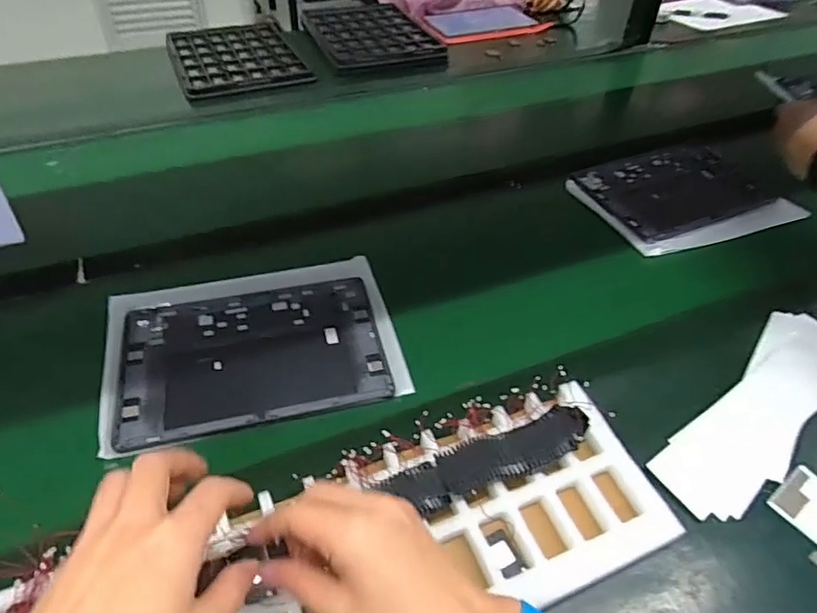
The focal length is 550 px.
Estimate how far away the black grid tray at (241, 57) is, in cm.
107.2
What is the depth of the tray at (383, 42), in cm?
114.1
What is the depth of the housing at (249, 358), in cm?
55.9
